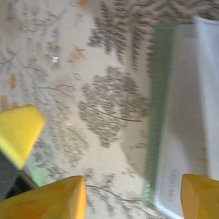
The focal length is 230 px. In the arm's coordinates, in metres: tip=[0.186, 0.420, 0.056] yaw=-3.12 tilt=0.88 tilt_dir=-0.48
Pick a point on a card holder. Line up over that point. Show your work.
Card holder: pixel (177, 135)
Spot straight below the gripper: (189, 162)
Error right in the image ≈ -0.008 m
Error up in the image ≈ 0.013 m
Image right, in the arm's axes = (cos(yaw), sin(yaw)) = (cos(-3.12), sin(-3.12)) = (-1.000, -0.022)
Image up, in the arm's axes = (-sin(yaw), cos(yaw)) = (0.022, -1.000)
Move = error right × image right + error up × image up = -0.008 × (-1.000, -0.022) + 0.013 × (0.022, -1.000) = (0.008, -0.013) m
Target = tip + move = (0.186, 0.420) + (0.008, -0.013) = (0.194, 0.407) m
Length of the move = √(0.008² + (-0.013)²) = 0.015 m
Lined up before the move (within 0.02 m)? 0.015 < 0.02, so yes
